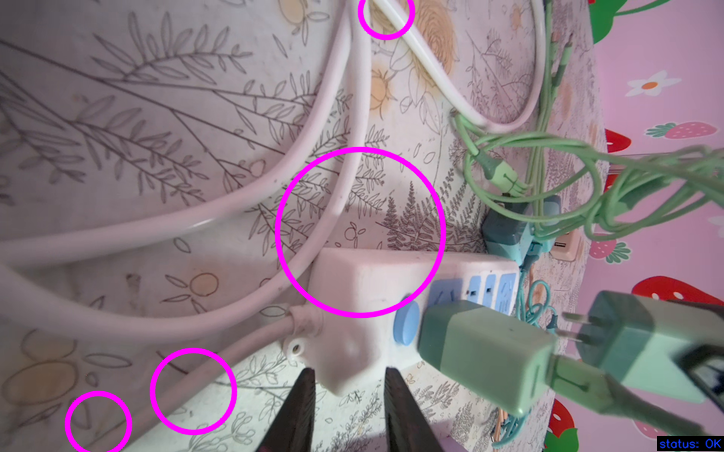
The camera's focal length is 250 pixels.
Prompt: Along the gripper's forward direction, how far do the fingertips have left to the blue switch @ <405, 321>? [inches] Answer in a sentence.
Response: Moving straight along its axis, the tool tip reaches the level of the blue switch @ <405, 321> after 0.7in.

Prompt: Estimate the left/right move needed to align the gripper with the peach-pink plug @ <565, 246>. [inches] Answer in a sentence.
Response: The lateral move that lines the hand up with the peach-pink plug @ <565, 246> is 11.3in right.

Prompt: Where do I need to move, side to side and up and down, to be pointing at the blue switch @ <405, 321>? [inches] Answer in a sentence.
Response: Depth aside, aligning with the blue switch @ <405, 321> needs a move of 0.9in right and 0.4in up.

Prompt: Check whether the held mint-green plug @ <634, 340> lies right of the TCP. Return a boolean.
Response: true

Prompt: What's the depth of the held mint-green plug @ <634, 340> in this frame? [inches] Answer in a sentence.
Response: The camera sees the held mint-green plug @ <634, 340> at a depth of 4.2in.

